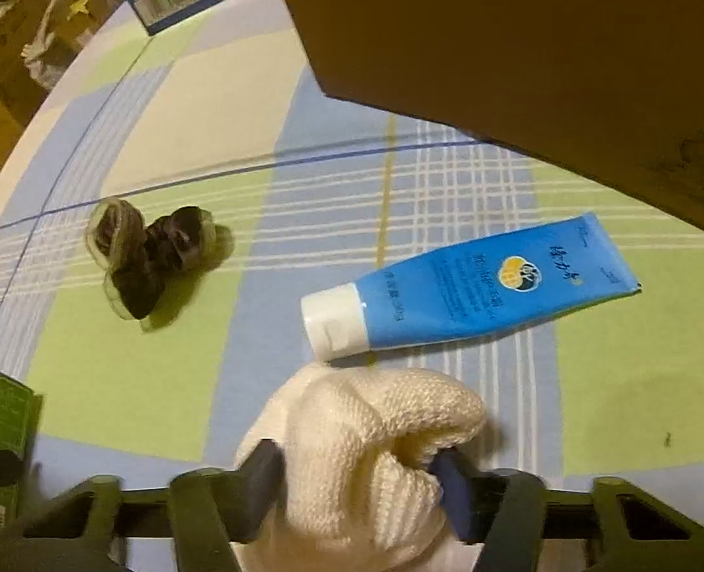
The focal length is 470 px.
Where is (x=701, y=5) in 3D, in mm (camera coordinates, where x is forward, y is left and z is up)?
(109, -116, 99)

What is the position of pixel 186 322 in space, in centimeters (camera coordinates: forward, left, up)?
(23.4, 8.4, -1.7)

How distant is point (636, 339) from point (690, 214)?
74mm

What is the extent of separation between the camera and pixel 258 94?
1.068 ft

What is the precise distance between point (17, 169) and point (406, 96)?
0.400 meters

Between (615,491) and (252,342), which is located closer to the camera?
(615,491)

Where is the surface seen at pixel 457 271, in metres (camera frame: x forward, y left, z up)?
(0.194, -0.043, 0.006)

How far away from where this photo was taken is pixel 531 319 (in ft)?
0.605

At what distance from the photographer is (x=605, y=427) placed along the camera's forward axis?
157 mm

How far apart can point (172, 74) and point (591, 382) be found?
0.406m

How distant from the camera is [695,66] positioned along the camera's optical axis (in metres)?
0.130

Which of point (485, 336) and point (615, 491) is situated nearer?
point (615, 491)

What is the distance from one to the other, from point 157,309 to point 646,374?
0.236 meters

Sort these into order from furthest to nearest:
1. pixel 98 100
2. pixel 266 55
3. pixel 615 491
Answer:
1. pixel 98 100
2. pixel 266 55
3. pixel 615 491

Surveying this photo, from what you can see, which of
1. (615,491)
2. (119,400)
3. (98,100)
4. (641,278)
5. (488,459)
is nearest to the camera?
(615,491)

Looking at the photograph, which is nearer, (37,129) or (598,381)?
(598,381)

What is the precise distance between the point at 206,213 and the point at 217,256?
0.024 meters

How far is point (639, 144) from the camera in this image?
0.179 metres

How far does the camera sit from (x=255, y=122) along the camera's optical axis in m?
0.308

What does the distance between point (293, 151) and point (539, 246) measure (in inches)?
6.12

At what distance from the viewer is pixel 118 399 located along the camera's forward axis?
0.220 m

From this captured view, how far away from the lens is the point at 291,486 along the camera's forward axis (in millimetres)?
110

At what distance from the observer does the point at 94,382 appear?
23.0 centimetres
